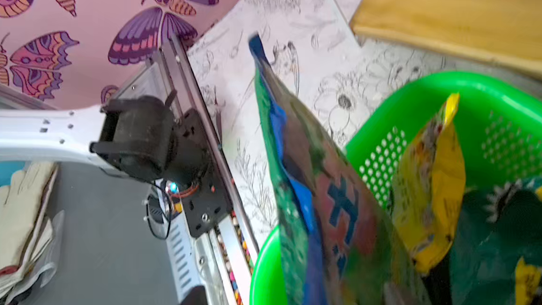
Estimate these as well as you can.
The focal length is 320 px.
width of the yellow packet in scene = 0.052 m.
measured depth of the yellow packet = 0.205 m.
